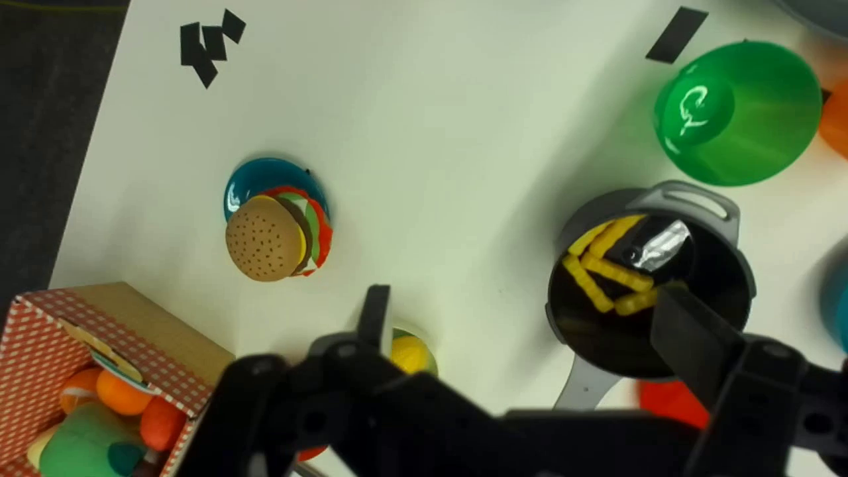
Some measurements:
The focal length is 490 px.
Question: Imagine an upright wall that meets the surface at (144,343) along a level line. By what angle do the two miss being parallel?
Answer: approximately 14 deg

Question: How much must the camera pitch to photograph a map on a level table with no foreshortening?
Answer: approximately 22 deg

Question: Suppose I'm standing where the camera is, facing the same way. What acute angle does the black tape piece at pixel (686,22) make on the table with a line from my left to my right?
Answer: approximately 60 deg

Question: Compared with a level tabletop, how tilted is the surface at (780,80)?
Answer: approximately 79 deg

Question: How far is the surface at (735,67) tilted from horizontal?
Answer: approximately 78 deg

